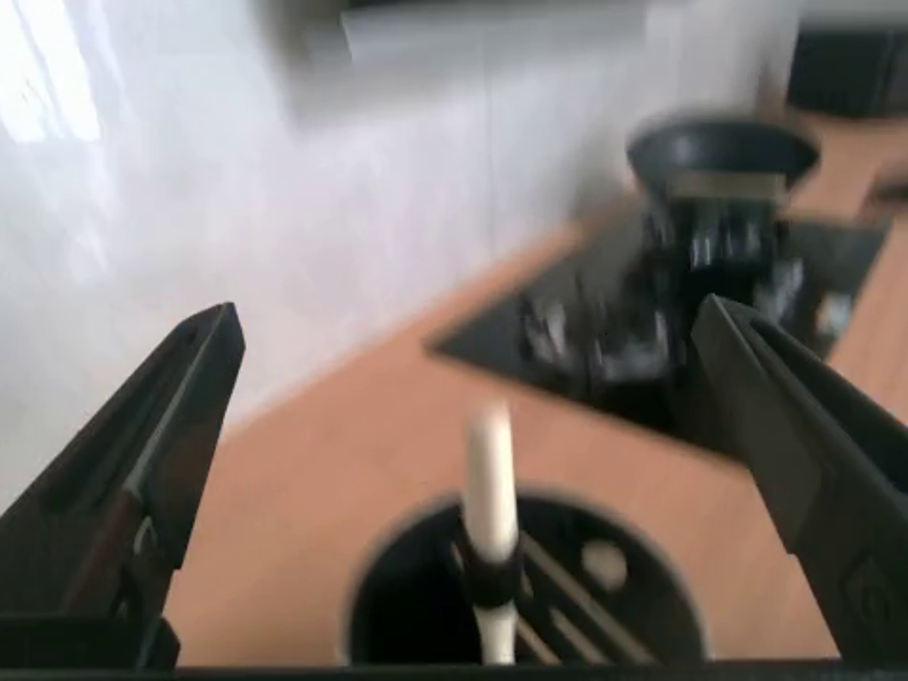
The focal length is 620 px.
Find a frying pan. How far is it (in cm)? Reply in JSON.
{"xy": [715, 142], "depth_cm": 106.1}
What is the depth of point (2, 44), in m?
0.468
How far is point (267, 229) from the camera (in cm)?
71.4
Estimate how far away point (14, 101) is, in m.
0.485
